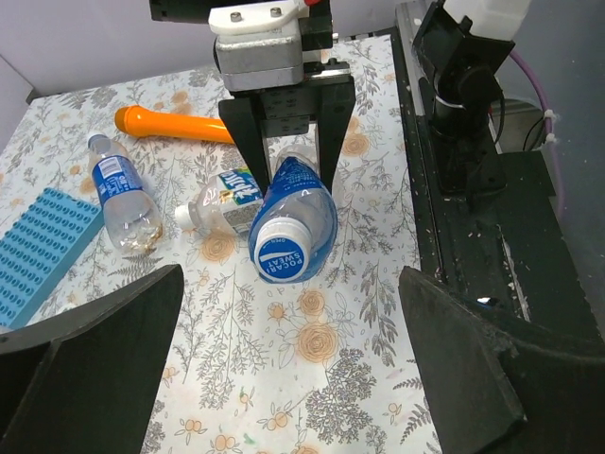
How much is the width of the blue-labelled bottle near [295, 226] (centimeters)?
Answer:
4.8 centimeters.
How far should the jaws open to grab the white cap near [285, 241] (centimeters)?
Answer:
2.8 centimeters.
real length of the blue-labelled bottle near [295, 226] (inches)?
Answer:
2.7 inches.
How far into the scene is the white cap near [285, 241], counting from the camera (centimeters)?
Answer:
19.2 centimeters.
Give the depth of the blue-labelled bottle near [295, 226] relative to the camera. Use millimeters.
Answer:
200 millimeters.
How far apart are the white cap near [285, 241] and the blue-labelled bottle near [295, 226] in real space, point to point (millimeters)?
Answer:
12 millimeters.
